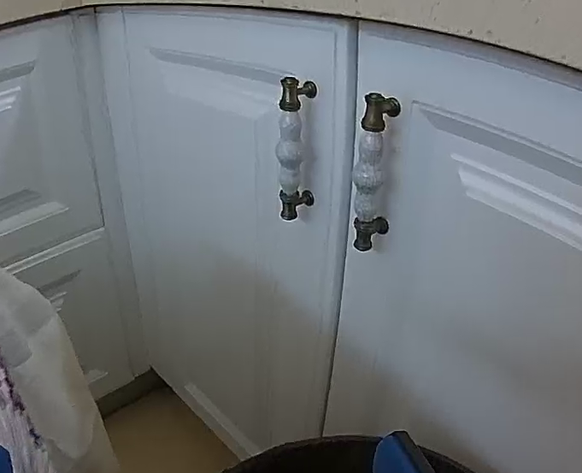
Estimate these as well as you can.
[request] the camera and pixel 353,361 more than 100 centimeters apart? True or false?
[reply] False.
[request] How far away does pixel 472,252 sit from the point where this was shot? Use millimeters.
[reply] 348 millimeters.
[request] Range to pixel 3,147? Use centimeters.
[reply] 57.2 centimeters.
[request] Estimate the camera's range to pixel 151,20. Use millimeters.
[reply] 518 millimeters.
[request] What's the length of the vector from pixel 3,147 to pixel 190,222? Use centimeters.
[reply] 25.4 centimeters.
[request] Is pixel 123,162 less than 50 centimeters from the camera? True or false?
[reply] False.
